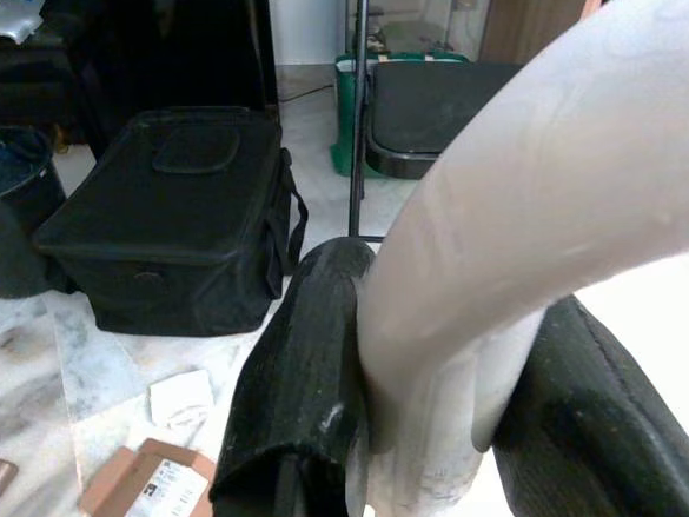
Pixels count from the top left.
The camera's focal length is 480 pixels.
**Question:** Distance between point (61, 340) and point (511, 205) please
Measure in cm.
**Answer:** About 100.8 cm.

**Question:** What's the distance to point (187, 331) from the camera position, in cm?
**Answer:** Approximately 88.2 cm.

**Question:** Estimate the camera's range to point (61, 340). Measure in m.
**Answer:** 0.891 m.

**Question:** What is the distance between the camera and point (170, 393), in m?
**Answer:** Point (170, 393) sits about 0.818 m away.

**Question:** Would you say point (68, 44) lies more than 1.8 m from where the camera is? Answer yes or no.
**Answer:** no

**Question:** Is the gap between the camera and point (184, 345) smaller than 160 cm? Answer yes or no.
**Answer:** yes

